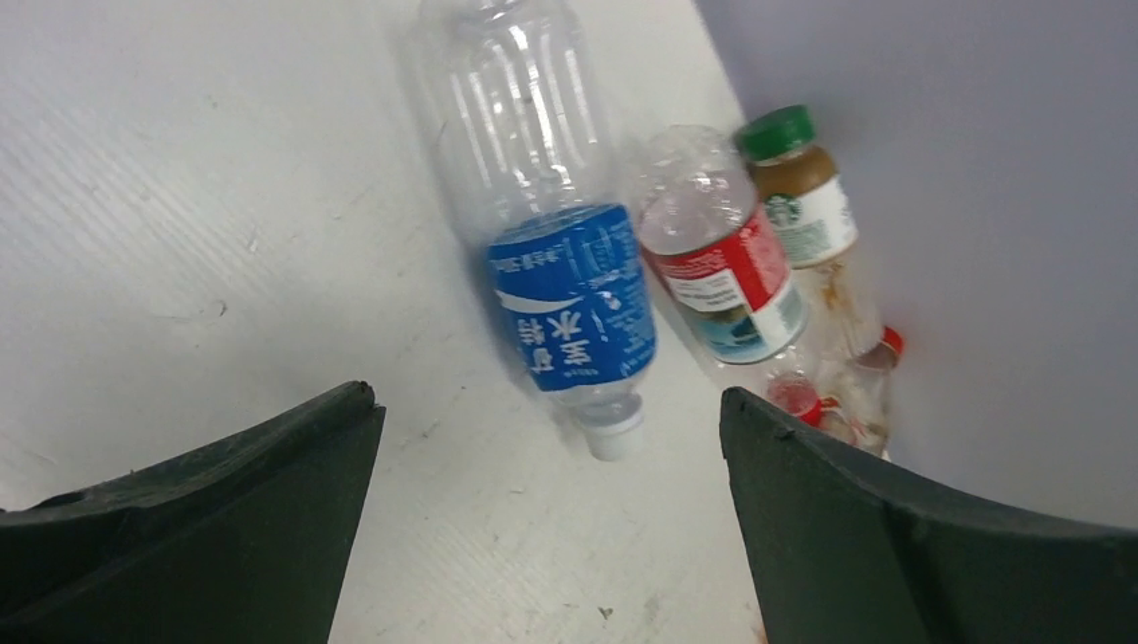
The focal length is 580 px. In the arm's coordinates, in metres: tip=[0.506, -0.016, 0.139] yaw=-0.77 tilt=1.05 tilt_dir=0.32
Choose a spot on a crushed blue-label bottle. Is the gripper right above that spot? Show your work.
Crushed blue-label bottle: at (566, 271)
Going straight down, the gripper lands at: (375, 365)
Offset right in the image ≈ 0.055 m
Offset up in the image ≈ 0.039 m
Image right, in the arm's axes = (cos(yaw), sin(yaw)) = (cos(-0.77), sin(-0.77)) = (0.718, -0.696)
Image up, in the arm's axes = (-sin(yaw), cos(yaw)) = (0.696, 0.718)
Move = offset right · image right + offset up · image up = 0.055 · (0.718, -0.696) + 0.039 · (0.696, 0.718) = (0.067, -0.010) m
Target = tip + move = (0.506, -0.016) + (0.067, -0.010) = (0.573, -0.026) m
Length of the move = √(0.067² + (-0.010)²) = 0.068 m
Lined up (within 0.02 m)? 0.068 ≥ 0.02, so no
